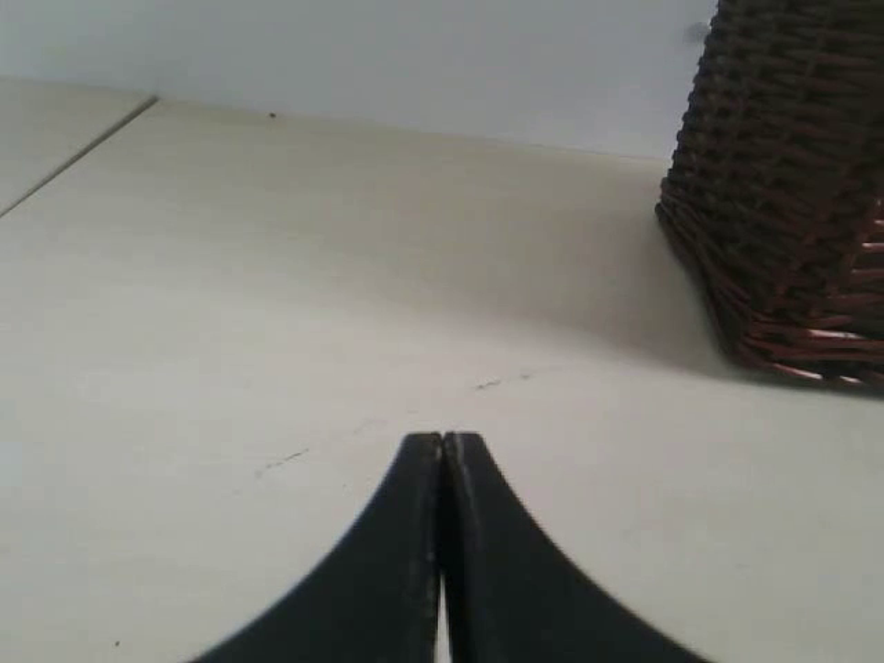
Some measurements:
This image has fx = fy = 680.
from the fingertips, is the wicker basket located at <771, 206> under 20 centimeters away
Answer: No
